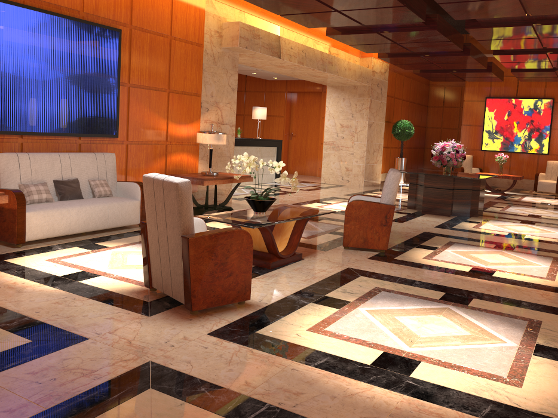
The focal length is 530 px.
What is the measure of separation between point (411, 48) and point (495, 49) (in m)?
1.93

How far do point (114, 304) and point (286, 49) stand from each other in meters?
7.43

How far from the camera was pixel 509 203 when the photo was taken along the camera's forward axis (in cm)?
1223

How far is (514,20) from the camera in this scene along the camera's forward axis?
8.44 meters

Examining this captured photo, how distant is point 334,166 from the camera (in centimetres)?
1486

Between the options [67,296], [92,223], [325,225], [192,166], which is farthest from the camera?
[192,166]

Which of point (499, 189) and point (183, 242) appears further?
point (499, 189)

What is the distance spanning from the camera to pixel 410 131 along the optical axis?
1592 centimetres

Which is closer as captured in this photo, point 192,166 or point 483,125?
point 192,166

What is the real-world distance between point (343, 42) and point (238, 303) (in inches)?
319

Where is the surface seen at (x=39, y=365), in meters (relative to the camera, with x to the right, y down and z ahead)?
(-1.29, 0.84, 2.90)

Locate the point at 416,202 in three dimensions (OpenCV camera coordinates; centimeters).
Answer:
(264, -13, 1018)

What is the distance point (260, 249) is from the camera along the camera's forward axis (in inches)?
211

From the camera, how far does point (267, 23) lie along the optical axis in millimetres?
10116

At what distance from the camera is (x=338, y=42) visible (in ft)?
42.2

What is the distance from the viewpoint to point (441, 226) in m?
8.44

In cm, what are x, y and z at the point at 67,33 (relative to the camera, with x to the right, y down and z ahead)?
(-256, -213, 631)

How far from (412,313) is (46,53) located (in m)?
4.99

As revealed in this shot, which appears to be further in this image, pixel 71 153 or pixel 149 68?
pixel 149 68

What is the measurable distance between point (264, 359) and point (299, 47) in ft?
28.0

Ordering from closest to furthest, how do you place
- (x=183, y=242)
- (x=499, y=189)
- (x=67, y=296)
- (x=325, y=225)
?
(x=183, y=242) → (x=67, y=296) → (x=325, y=225) → (x=499, y=189)

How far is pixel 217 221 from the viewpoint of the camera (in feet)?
16.0

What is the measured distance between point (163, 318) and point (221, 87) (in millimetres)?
6177
